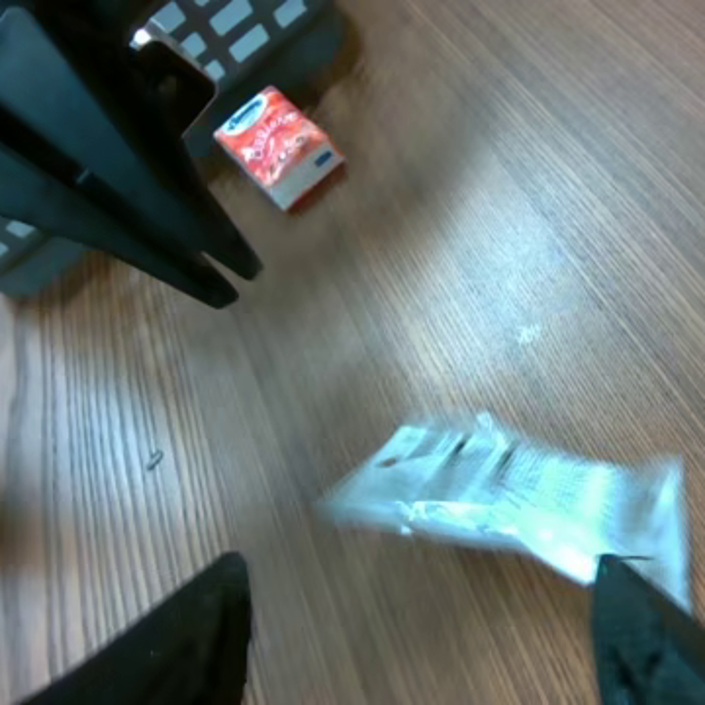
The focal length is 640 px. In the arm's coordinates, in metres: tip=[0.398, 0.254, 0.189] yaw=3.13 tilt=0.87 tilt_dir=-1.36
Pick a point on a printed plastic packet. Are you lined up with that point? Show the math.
Printed plastic packet: pixel (516, 498)
Going straight down, the gripper lands at: (539, 612)
Error right in the picture: about -0.007 m
Error up in the picture: about 0.048 m
Picture right, in the arm's axes = (cos(yaw), sin(yaw)) = (cos(3.13), sin(3.13)) = (-1.000, 0.012)
Picture up, in the arm's axes = (-sin(yaw), cos(yaw)) = (-0.012, -1.000)
Move = error right * picture right + error up * picture up = -0.007 * (-1.000, 0.012) + 0.048 * (-0.012, -1.000) = (0.006, -0.048) m
Target = tip + move = (0.398, 0.254) + (0.006, -0.048) = (0.404, 0.206) m
Length of the move = sqrt(0.006^2 + (-0.048)^2) = 0.048 m
Lined up (within 0.02 m)? 0.048 >= 0.02, so no
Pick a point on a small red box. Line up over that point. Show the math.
Small red box: pixel (275, 145)
Going straight down, the gripper lands at: (539, 612)
Error right in the picture: about -0.140 m
Error up in the picture: about 0.266 m
Picture right, in the arm's axes = (cos(yaw), sin(yaw)) = (cos(3.13), sin(3.13)) = (-1.000, 0.012)
Picture up, in the arm's axes = (-sin(yaw), cos(yaw)) = (-0.012, -1.000)
Move = error right * picture right + error up * picture up = -0.140 * (-1.000, 0.012) + 0.266 * (-0.012, -1.000) = (0.137, -0.268) m
Target = tip + move = (0.398, 0.254) + (0.137, -0.268) = (0.535, -0.014) m
Length of the move = sqrt(0.137^2 + (-0.268)^2) = 0.301 m
Lined up before moving (within 0.02 m)? 0.301 >= 0.02, so no
